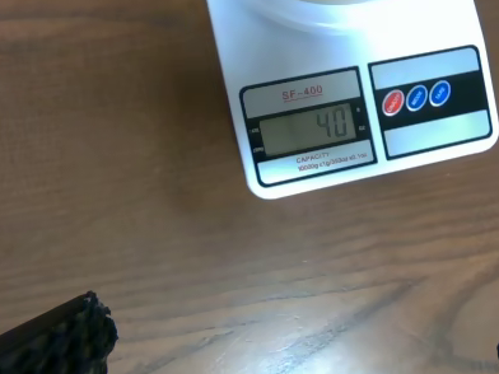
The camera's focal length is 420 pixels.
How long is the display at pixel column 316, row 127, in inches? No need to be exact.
roughly 2 in
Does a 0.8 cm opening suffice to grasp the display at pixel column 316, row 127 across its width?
no
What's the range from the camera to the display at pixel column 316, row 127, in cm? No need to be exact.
roughly 23 cm
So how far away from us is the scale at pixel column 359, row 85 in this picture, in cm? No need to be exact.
roughly 23 cm
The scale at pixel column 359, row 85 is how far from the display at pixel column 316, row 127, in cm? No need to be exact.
roughly 3 cm
